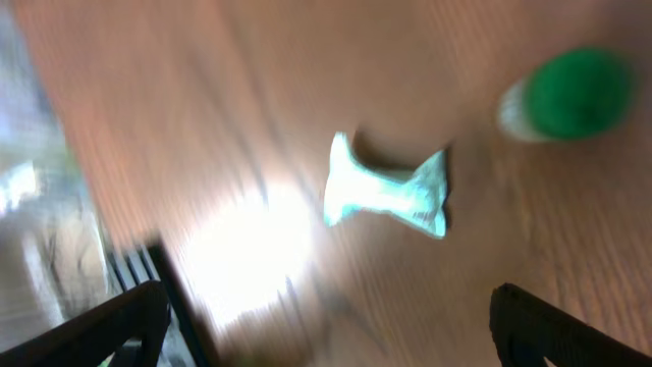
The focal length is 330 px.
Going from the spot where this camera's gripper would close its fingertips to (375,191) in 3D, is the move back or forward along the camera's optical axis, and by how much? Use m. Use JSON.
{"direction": "forward", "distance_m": 0.220}

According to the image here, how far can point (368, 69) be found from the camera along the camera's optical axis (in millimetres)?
339

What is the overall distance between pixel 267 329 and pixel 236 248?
102 millimetres

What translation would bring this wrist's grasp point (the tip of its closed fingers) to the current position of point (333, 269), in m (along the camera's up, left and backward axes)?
(-0.060, -0.007, -0.269)

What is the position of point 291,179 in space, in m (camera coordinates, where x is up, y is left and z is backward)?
(0.005, 0.040, -0.364)

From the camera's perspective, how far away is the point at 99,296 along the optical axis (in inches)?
16.83

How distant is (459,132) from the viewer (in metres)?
0.329

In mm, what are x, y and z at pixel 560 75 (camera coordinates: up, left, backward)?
(79, -169, -237)

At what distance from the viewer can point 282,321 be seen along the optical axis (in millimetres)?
381

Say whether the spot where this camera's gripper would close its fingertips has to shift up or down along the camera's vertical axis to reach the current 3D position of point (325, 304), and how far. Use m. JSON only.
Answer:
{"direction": "down", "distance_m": 0.101}

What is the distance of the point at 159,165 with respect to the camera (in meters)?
0.394

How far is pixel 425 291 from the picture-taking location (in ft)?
1.143

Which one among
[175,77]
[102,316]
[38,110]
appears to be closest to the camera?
[102,316]

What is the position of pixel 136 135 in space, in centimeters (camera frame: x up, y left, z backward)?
(5.9, 23.2, -39.7)

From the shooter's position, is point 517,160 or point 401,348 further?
point 401,348

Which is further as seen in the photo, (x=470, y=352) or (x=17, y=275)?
(x=17, y=275)

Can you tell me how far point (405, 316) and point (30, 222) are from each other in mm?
498

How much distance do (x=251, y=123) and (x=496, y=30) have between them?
266 mm

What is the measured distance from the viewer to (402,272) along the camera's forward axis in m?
0.351

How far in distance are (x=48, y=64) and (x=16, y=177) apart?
157 millimetres

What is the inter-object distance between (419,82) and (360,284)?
0.222m

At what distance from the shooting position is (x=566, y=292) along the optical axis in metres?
0.325

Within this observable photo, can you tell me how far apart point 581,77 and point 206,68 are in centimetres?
35.1

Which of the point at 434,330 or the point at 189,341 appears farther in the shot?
the point at 189,341

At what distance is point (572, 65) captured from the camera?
0.236m

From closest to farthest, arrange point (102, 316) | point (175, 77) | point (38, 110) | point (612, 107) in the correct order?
point (102, 316) → point (612, 107) → point (175, 77) → point (38, 110)

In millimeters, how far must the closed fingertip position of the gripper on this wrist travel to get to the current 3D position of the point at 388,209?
261
